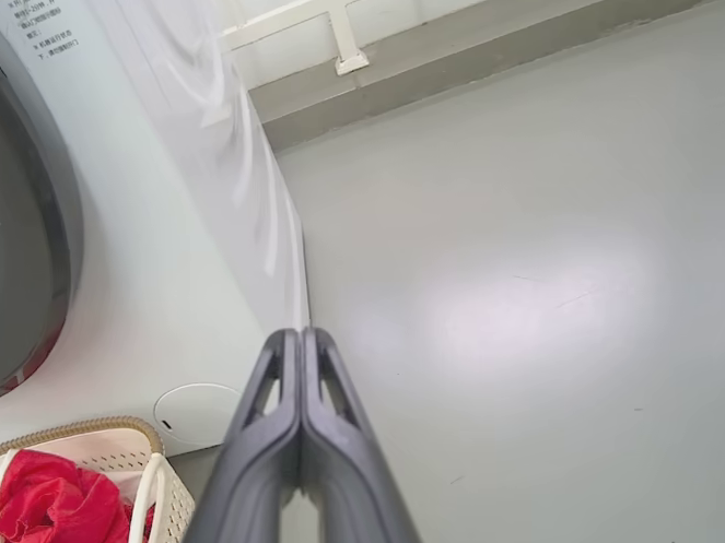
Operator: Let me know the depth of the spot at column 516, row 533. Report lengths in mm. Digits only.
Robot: 470
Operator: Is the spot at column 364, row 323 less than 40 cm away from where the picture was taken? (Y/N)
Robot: N
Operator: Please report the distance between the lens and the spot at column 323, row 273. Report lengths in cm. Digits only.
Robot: 78.7
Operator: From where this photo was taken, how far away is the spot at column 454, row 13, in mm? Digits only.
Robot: 1208
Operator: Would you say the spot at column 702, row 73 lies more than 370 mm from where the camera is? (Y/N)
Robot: Y
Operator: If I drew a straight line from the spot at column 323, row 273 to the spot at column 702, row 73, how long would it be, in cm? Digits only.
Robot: 65.6
